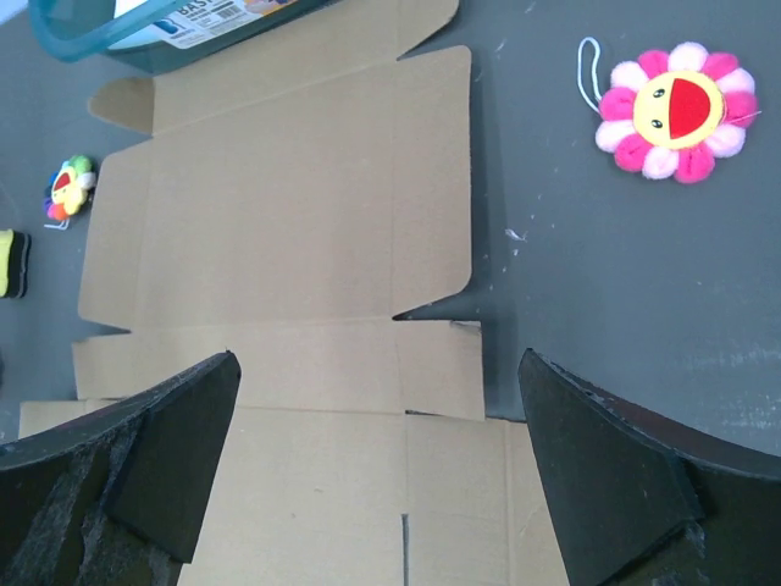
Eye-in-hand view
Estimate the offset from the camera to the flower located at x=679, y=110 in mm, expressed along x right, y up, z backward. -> (143, 92, -234)
